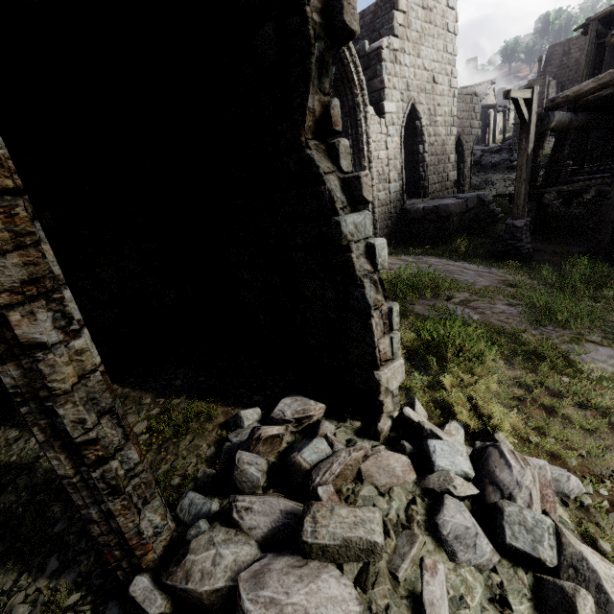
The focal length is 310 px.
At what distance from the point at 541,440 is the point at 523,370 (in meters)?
1.42

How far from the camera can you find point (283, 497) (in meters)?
3.05

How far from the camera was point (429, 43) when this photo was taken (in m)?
12.9

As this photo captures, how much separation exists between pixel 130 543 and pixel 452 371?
4777mm

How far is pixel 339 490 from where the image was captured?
3.12 meters

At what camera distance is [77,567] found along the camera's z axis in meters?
3.23

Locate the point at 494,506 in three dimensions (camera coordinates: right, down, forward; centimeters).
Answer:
(170, 181, 279)

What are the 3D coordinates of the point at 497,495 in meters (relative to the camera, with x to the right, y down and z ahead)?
(1.82, 1.81, 2.94)

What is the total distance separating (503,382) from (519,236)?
682 centimetres

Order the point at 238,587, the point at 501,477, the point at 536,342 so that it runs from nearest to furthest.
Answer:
the point at 238,587 < the point at 501,477 < the point at 536,342

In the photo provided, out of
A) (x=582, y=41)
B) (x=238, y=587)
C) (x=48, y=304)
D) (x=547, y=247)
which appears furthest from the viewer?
(x=582, y=41)

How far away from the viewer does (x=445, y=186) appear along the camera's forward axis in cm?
1576

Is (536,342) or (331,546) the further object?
(536,342)

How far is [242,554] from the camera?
2.60 meters

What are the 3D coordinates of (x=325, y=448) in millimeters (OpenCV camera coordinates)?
(209, 1581, 3430)

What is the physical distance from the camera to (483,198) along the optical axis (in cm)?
1333

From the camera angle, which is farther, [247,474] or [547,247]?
[547,247]

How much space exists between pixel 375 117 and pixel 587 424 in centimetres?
1153

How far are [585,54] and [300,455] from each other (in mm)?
33561

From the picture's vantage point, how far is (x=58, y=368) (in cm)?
209

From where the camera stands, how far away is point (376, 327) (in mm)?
3900

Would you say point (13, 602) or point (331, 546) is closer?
point (331, 546)

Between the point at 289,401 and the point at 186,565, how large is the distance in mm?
2211
